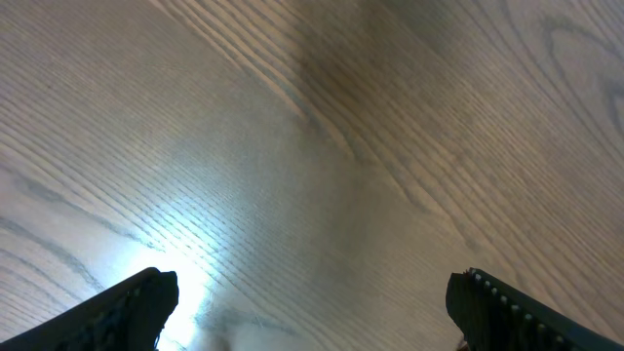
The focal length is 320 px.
**Question:** How far into the scene is the spot at (152, 61), counting from the camera (centimeters)?
**Answer:** 28.8 cm

**Question:** the spot at (80, 18) vs the spot at (488, 35), which is further away
**Answer:** the spot at (488, 35)

**Question:** Give me the depth of the spot at (511, 32). I need it in centimeters.
**Answer:** 34.4 cm

**Question:** How much distance lies between the spot at (430, 254) and the spot at (488, 35), point to point (centimeters)?
**Answer:** 24.7 cm

**Question:** Give the 3D distance separating the spot at (511, 32) and the spot at (161, 293). I need it in centimeters.
**Answer:** 41.0 cm

**Question:** If I drew a straight line from the spot at (380, 97) to the spot at (80, 18), how long would it be (centimeters)?
**Answer:** 28.5 cm

**Question:** Distance from camera: which is greater, the spot at (430, 254) or the spot at (161, 293)?
**Answer:** the spot at (430, 254)

**Question:** i need the depth for the spot at (380, 97)
I need it in centimeters.
**Answer:** 32.6 cm

